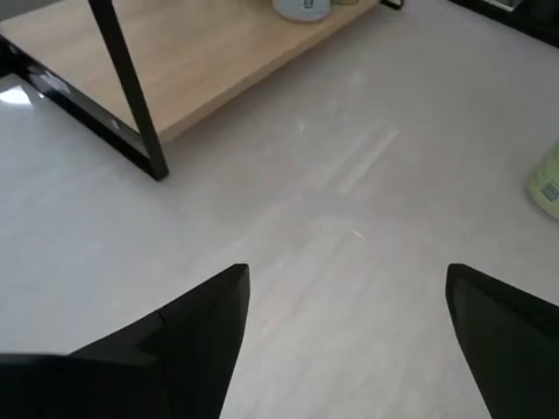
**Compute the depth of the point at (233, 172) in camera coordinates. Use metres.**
0.313

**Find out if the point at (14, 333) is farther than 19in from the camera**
No

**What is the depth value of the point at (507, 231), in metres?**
0.291

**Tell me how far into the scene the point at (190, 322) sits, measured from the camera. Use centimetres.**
7.1

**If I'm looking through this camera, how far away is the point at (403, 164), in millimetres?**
327

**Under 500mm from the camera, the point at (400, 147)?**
Yes

